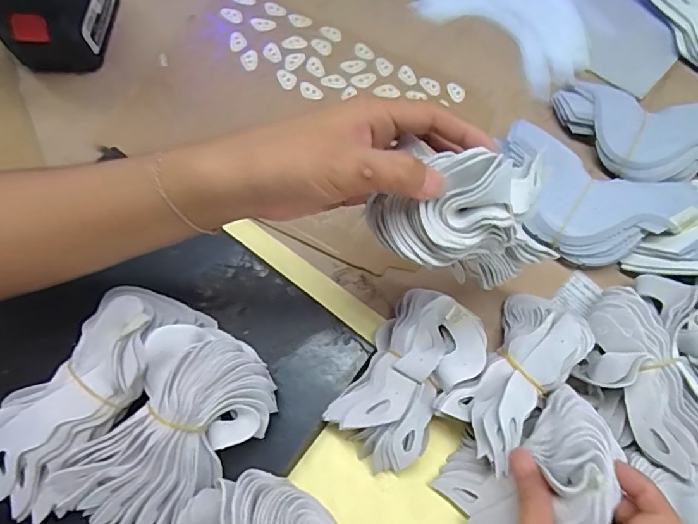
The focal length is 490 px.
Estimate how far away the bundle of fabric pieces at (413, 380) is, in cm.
37.1
